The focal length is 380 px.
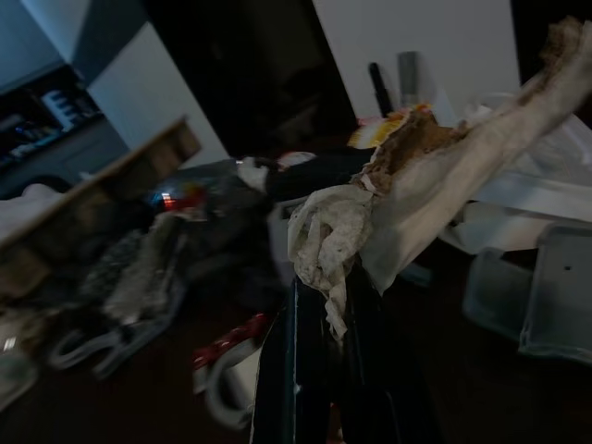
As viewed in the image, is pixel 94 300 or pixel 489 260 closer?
pixel 489 260

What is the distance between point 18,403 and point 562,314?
45.9cm

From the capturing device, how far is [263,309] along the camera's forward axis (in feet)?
1.000

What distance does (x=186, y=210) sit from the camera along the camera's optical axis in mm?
444

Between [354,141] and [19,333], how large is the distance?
44.5cm

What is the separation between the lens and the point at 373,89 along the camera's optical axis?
0.686 meters

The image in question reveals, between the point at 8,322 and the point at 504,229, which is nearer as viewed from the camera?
the point at 504,229

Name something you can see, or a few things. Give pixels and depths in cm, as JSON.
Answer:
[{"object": "paper wad", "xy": [407, 198], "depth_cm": 10.4}]

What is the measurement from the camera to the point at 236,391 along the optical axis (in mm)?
253

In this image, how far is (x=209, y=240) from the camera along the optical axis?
0.951ft

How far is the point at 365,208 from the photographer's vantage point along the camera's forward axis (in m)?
0.092

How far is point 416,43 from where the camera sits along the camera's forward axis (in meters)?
0.573

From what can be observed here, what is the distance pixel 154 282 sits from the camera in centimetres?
35.9

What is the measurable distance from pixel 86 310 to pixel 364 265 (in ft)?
1.104

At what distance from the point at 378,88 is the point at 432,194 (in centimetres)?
61.7

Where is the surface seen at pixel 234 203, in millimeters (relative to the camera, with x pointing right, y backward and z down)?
(-50, -302, -11)

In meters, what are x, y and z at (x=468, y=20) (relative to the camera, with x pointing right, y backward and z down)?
(0.231, -0.502, -0.264)

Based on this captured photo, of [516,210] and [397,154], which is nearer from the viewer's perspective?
[397,154]
